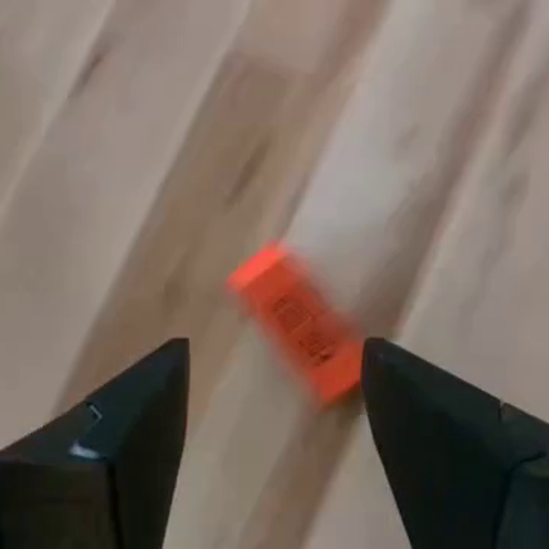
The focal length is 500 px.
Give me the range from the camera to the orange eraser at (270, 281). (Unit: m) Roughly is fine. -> approximately 0.15 metres
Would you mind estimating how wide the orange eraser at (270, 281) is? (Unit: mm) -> approximately 18 millimetres
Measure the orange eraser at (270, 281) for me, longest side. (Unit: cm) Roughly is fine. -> approximately 5 centimetres
